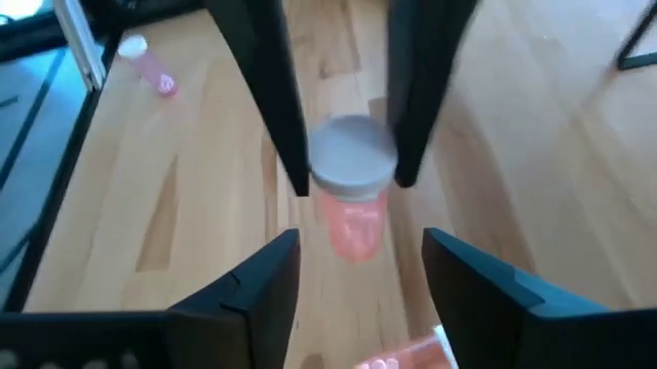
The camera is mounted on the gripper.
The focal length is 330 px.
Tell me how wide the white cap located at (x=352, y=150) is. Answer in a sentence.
Side to side, the width of the white cap located at (x=352, y=150) is about 2.2 centimetres.
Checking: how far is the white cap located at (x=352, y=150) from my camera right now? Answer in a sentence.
The depth at the white cap located at (x=352, y=150) is 8.3 centimetres.
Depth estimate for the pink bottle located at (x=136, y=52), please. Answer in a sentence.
The estimated depth of the pink bottle located at (x=136, y=52) from the camera is 31.9 centimetres.
